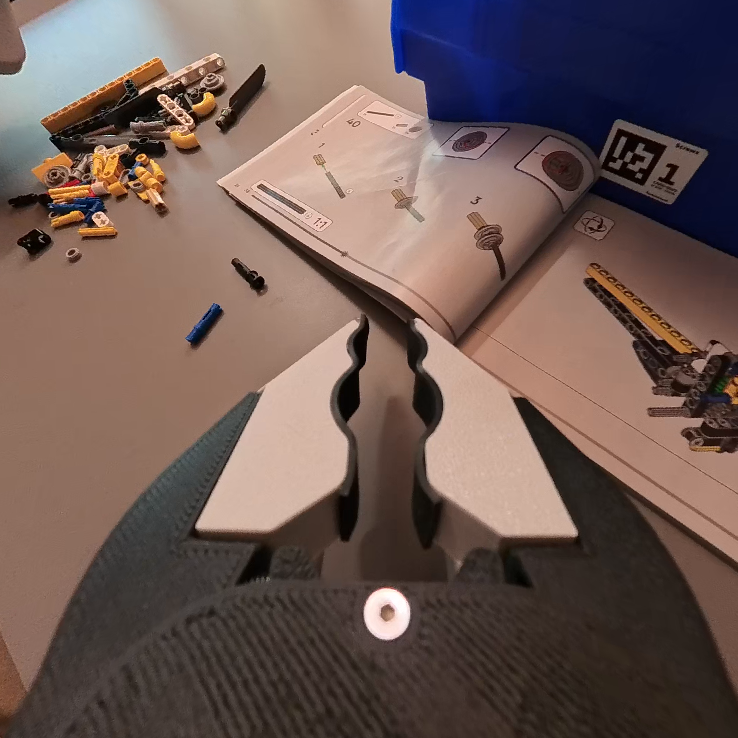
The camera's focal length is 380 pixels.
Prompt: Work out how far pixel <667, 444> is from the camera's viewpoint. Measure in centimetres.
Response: ~14.4 centimetres

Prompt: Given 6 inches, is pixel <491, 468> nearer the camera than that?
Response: Yes

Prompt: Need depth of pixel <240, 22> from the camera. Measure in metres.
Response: ~0.327 metres

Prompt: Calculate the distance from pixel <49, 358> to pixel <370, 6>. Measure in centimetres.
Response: ~36.2 centimetres

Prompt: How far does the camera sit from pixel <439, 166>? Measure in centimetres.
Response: ~20.2 centimetres

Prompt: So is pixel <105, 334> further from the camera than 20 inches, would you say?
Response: No

